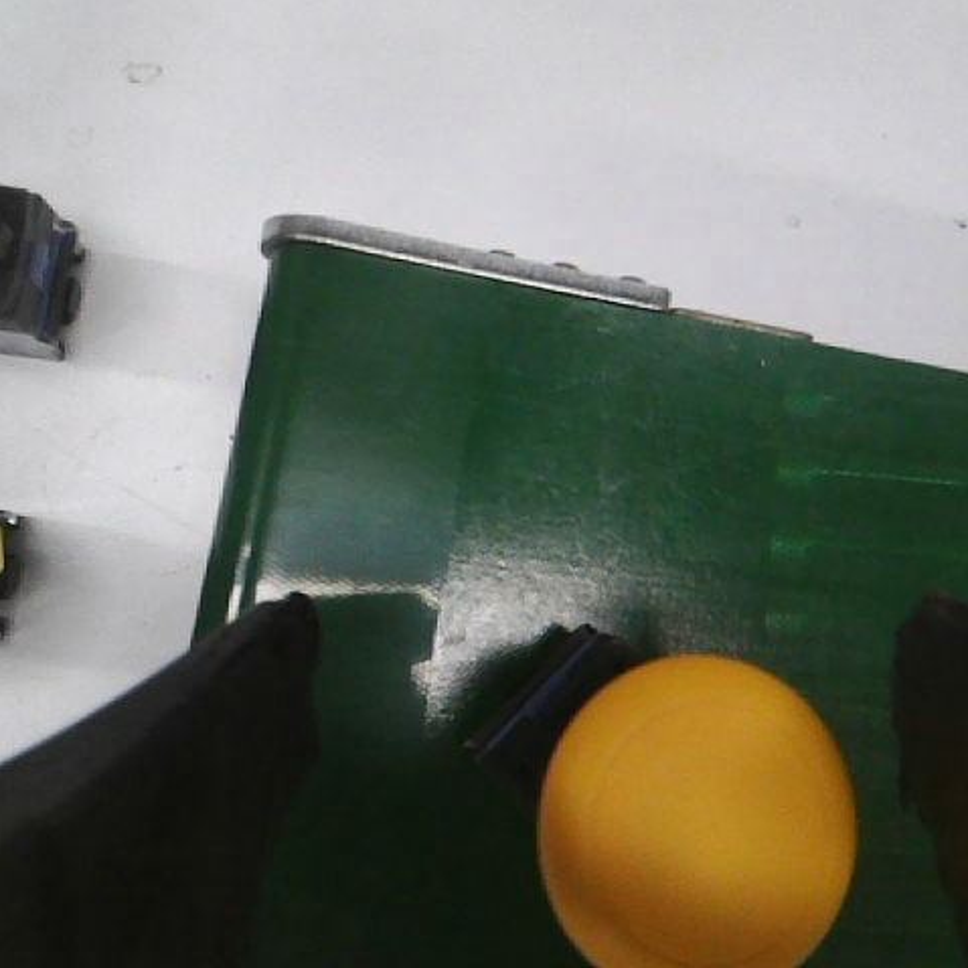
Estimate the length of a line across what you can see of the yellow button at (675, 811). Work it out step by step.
True size: about 4.1 cm
Endpoints: (539, 811), (853, 811)
Size in the image = 853 - 539 = 314 px
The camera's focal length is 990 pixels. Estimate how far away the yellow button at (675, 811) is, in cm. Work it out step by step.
Distance from the camera = focal length * true size / size in the image = 990 * 4.1 / 314 = 12.9 cm
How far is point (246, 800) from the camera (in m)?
0.10
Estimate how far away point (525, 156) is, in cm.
28.0
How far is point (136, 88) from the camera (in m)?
0.26
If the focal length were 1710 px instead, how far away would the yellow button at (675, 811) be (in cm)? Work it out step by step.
Distance from the camera = focal length * true size / size in the image = 1710 * 4.1 / 314 = 22.3 cm
